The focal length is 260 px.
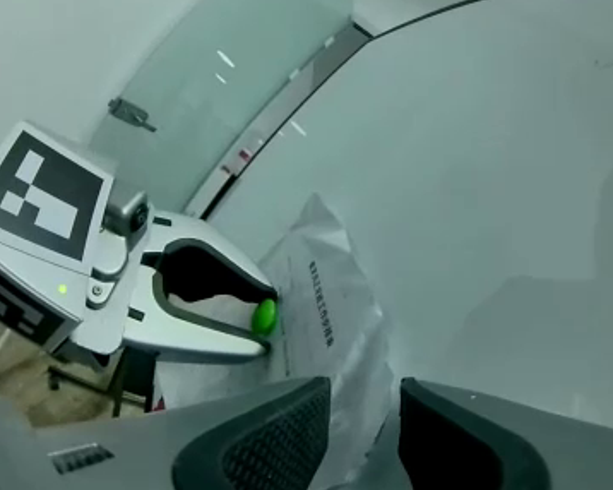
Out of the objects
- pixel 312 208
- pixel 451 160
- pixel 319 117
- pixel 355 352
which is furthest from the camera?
pixel 319 117

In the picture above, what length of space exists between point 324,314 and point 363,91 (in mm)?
361

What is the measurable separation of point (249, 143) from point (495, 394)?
1954 millimetres

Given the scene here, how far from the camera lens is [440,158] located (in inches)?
6.13

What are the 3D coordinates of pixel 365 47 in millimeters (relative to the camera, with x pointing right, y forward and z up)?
(138, 607, 555)

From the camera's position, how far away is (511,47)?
0.516 ft

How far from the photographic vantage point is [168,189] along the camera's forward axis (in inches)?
59.89

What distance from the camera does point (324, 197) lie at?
254mm

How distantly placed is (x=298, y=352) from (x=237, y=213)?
0.382 metres

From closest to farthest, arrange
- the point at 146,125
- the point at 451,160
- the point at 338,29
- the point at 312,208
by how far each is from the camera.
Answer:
the point at 451,160 → the point at 312,208 → the point at 146,125 → the point at 338,29

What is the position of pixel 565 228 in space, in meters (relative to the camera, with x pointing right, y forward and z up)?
(0.105, 0.072, 0.007)

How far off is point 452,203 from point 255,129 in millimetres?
1820

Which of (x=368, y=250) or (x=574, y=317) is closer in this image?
(x=574, y=317)

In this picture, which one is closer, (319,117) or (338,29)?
(319,117)

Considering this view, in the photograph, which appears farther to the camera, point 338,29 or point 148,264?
point 338,29

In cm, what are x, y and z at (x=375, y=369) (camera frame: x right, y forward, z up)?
(3.2, 11.8, -6.2)

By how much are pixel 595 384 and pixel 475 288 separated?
0.060 meters

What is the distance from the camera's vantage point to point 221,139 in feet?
5.157

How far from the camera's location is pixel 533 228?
0.278 feet

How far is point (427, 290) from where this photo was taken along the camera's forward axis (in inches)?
4.49

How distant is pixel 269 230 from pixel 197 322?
172mm

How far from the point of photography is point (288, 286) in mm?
209

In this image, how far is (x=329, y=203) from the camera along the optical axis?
0.240 m
